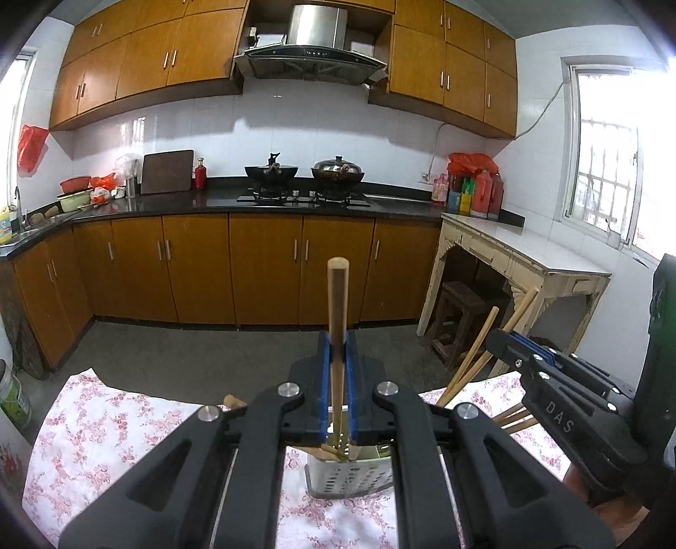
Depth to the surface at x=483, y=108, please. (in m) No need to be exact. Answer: The camera is 1.31m from the surface at x=483, y=108.
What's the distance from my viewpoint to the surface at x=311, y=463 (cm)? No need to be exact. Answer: Estimated at 22cm.
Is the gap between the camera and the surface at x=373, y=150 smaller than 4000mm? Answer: yes
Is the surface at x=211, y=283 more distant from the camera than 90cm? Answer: yes
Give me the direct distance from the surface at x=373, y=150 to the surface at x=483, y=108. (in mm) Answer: About 894mm, straight-line.
